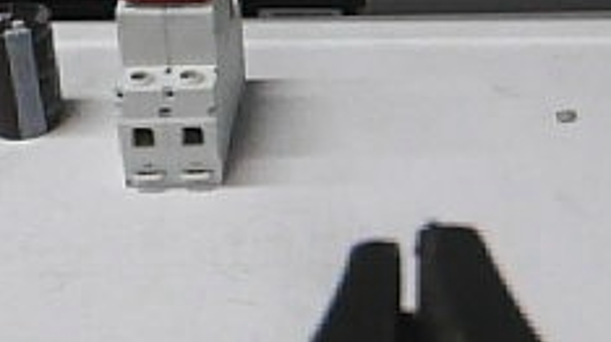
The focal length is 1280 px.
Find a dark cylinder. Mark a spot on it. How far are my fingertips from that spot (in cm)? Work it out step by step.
Where the fingertips would meet: at (439, 335), depth ≈ 11.7 cm
Dark cylinder: at (11, 32), depth ≈ 47.0 cm
Ahead = object depth − fingertip depth = 47.0 − 11.7 = 35.3 cm
Right of the fingertips ≈ -14.7 cm
Down from the fingertips ≈ -1.4 cm
Distance = √(ahead² + right² + down²) = √(35.3² + (-14.7)² + (-1.4)²) = 38.3 cm
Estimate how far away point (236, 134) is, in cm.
48.8
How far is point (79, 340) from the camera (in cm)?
38.8
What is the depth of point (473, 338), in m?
0.09
